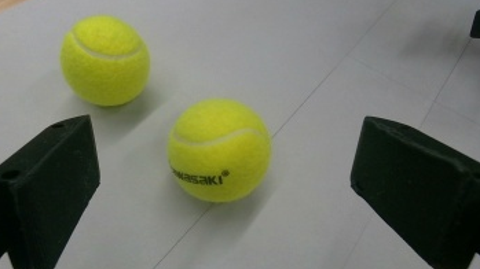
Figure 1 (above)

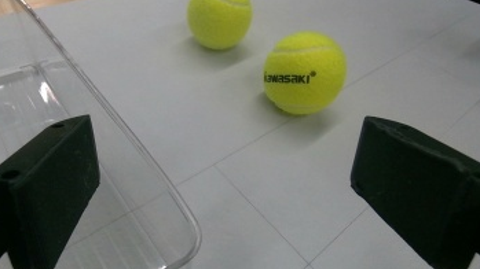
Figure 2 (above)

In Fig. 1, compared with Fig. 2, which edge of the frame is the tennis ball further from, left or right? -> right
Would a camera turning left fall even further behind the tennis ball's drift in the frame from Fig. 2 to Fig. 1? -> no
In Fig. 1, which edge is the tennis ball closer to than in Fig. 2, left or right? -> left
